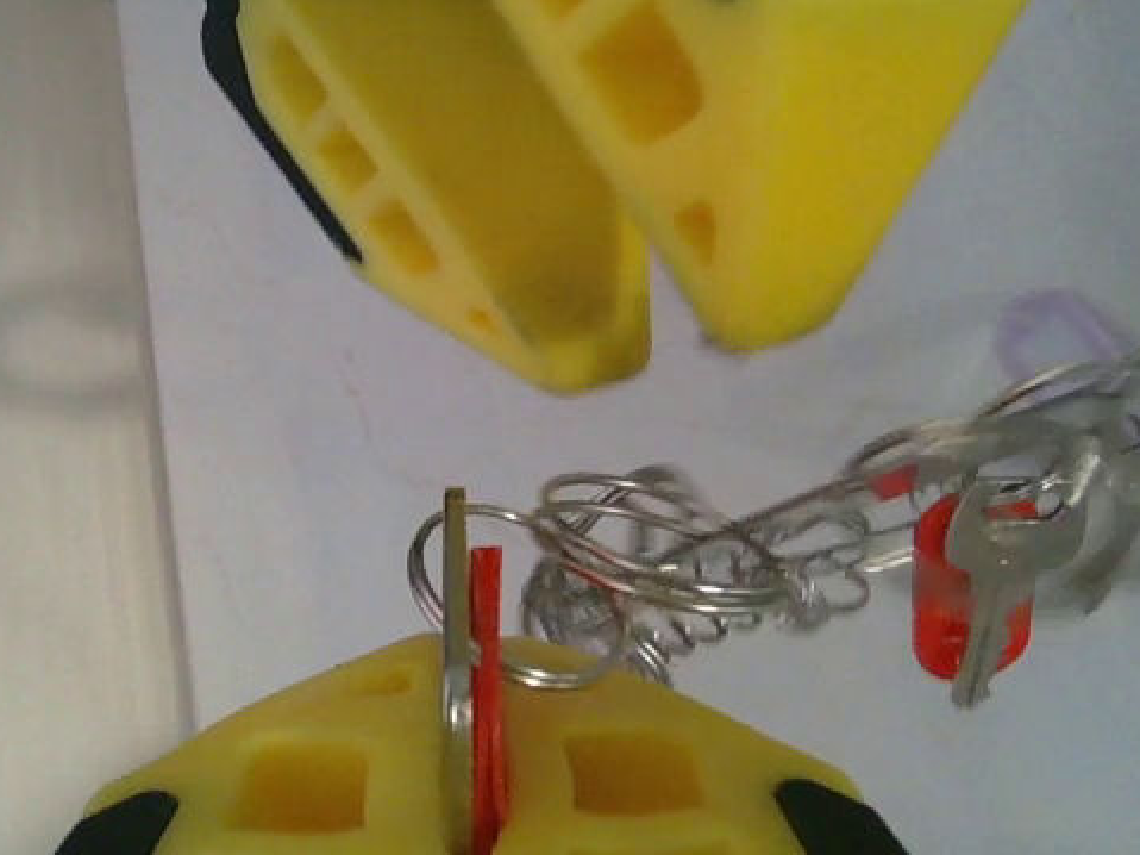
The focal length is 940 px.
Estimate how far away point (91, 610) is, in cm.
59.5
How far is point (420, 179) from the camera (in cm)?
10.9
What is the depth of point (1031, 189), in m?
0.24
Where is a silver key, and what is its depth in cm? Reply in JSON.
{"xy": [1012, 577], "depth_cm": 21.5}
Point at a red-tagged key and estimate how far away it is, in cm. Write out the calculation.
Position in the image: (489, 746)
Edges: (486, 548), (491, 853)
Size in pixels = sqrt((491 - 486)^2 + (853 - 548)^2) = 305 px
Physical size: about 2.2 cm
Depth = focal length * physical size / size in pixels = 940 * 2.2 / 305 = 6.8 cm
